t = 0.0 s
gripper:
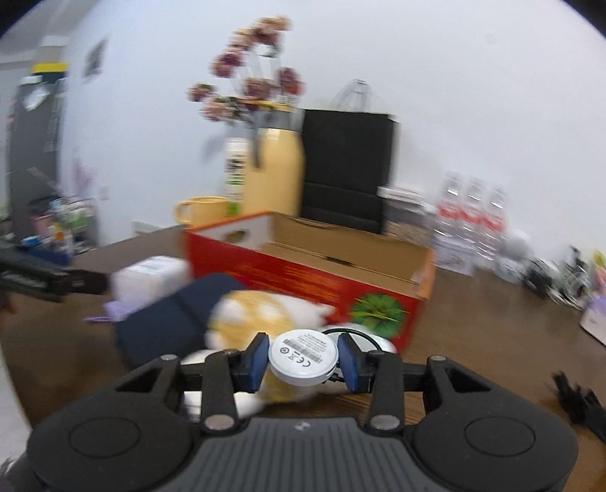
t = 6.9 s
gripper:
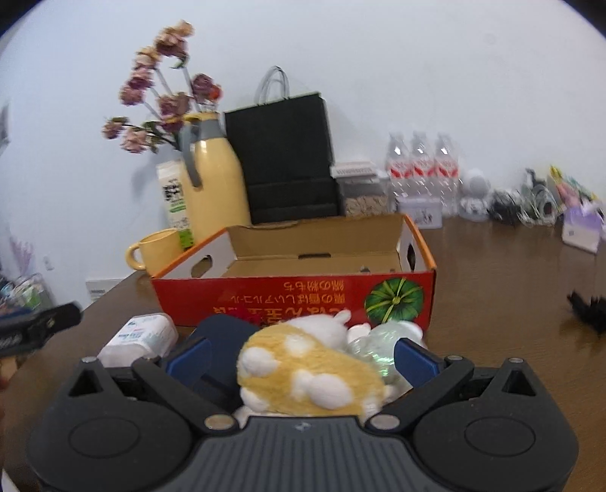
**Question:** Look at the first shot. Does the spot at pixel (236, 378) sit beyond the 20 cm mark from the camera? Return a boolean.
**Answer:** false

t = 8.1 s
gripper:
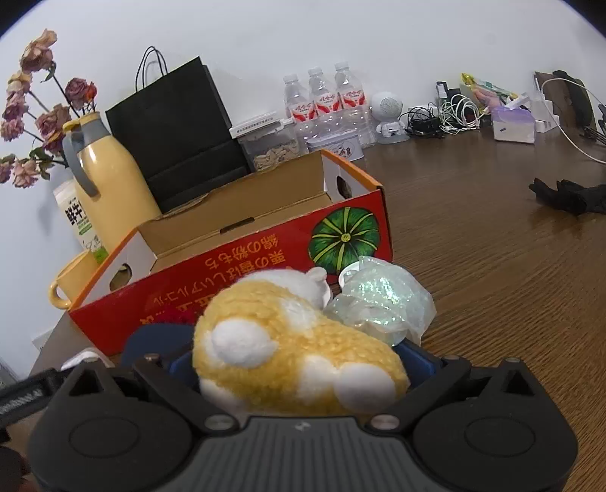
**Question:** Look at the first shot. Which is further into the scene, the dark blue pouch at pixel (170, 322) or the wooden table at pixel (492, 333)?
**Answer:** the wooden table

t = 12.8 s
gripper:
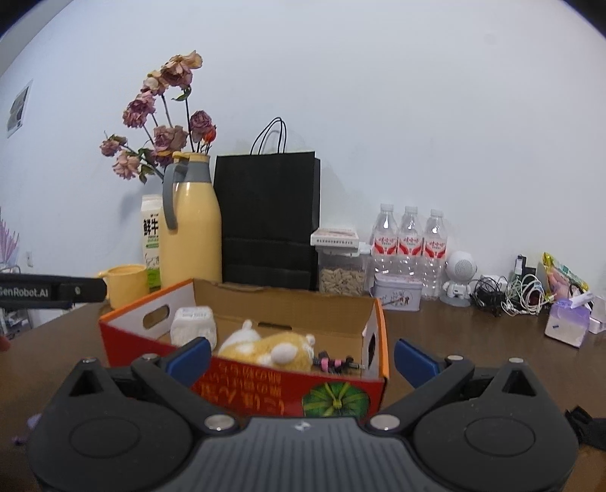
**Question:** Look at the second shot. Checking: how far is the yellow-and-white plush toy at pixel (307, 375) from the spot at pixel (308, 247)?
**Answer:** about 35.6 cm

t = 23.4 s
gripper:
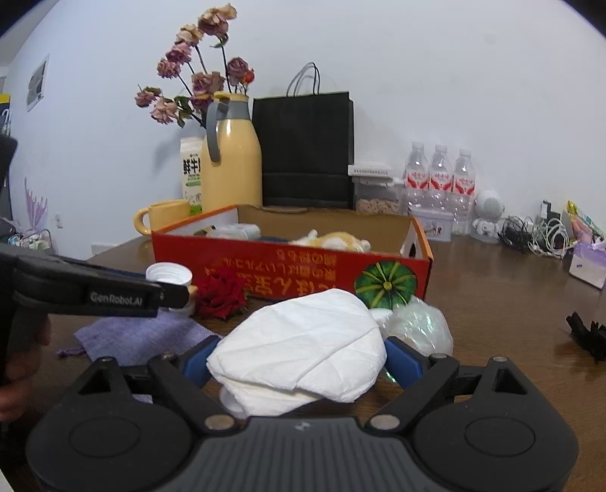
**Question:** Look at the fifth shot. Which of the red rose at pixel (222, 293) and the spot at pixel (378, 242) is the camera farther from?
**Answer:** the spot at pixel (378, 242)

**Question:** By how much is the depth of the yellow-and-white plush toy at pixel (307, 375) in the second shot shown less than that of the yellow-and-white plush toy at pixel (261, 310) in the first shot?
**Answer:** 5.1 cm

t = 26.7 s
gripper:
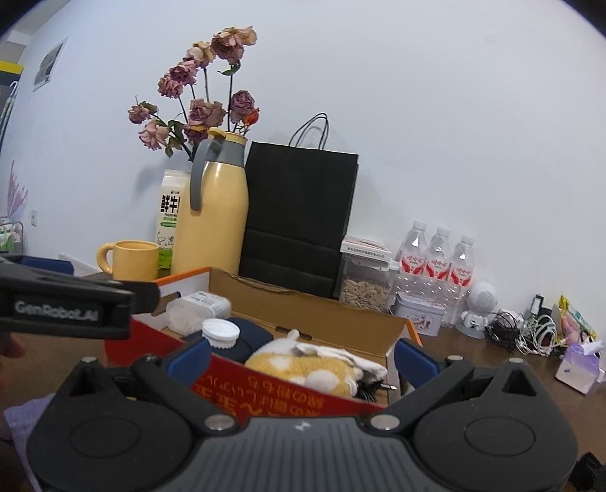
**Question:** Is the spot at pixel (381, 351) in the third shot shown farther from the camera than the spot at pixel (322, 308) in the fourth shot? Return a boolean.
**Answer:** false

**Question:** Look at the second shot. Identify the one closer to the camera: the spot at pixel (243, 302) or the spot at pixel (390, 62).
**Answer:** the spot at pixel (243, 302)

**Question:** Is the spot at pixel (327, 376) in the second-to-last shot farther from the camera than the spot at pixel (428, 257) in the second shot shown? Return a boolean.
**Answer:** false

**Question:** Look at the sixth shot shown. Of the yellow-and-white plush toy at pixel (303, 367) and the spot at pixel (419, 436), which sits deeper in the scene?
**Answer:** the yellow-and-white plush toy at pixel (303, 367)

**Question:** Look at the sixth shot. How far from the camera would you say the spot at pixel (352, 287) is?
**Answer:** about 56.3 cm

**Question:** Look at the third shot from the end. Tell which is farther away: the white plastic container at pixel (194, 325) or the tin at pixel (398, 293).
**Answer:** the tin

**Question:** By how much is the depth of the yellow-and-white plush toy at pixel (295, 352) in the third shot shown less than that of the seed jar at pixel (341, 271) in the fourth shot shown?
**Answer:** 50.6 cm

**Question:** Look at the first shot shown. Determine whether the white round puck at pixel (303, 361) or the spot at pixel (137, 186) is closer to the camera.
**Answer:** the white round puck at pixel (303, 361)

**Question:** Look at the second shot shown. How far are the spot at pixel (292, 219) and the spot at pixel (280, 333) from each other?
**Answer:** about 51.0 cm

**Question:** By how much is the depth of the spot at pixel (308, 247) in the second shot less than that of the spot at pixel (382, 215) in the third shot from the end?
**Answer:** 16.0 cm

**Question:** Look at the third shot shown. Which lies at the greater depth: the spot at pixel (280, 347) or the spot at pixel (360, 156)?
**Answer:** the spot at pixel (360, 156)

